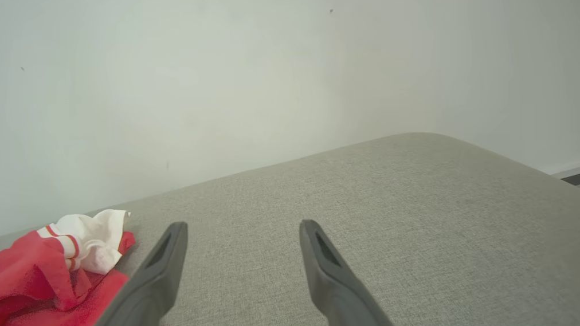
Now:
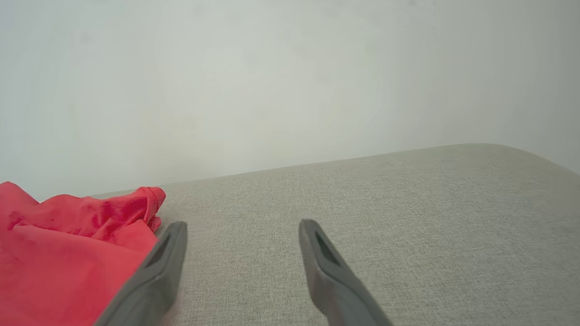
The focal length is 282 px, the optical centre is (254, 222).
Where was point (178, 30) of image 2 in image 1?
[114, 54]
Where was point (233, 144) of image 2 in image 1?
[184, 157]
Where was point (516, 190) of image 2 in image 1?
[429, 172]
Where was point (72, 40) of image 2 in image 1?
[9, 72]
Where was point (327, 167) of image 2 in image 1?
[269, 170]
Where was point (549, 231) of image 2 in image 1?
[452, 204]
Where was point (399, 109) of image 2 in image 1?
[334, 109]
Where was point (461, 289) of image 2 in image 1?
[373, 264]
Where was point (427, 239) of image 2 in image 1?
[348, 225]
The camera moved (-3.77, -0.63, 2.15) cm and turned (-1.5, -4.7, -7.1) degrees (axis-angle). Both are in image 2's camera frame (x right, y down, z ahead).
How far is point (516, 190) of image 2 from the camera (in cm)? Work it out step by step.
In image 1: (429, 172)
Lens distortion: too large to triangulate
Estimated depth ≈ 29.0 cm
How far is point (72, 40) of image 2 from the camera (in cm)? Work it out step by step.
In image 1: (9, 72)
Lens distortion: too large to triangulate
Estimated depth ≈ 50.8 cm
